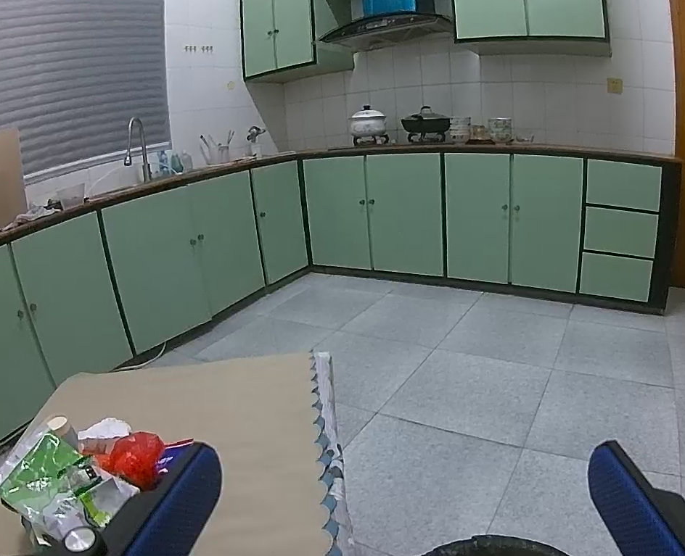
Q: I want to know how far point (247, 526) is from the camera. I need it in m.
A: Roughly 0.411 m from the viewpoint.
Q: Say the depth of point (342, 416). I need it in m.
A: 1.401 m.
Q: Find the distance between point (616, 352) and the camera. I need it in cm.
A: Maybe 151.5 cm.
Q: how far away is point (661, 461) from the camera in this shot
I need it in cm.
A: Looks like 92.5 cm.
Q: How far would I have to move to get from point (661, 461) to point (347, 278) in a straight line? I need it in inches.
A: 80.9 in or so.
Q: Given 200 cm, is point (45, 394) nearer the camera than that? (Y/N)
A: Y
